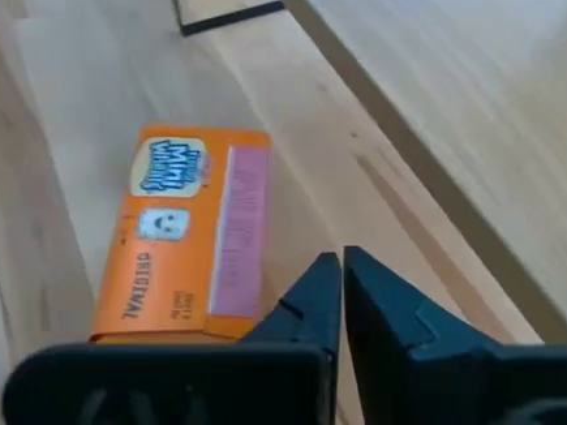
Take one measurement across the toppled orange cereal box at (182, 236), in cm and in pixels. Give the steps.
Real size ~ 4.2 cm
Endpoints: (114, 232), (263, 242)
Apparent size = sqrt((263 - 114)**2 + (242 - 232)**2) = 149 px
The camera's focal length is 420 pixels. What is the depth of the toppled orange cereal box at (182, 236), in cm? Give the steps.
Depth = focal length * real size / apparent size = 420 * 4.2 / 149 = 11.8 cm
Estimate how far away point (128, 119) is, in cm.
29.1
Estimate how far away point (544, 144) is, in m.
0.114
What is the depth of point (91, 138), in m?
0.280
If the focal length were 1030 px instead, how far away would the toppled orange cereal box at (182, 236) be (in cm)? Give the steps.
Depth = focal length * real size / apparent size = 1030 * 4.2 / 149 = 29.0 cm
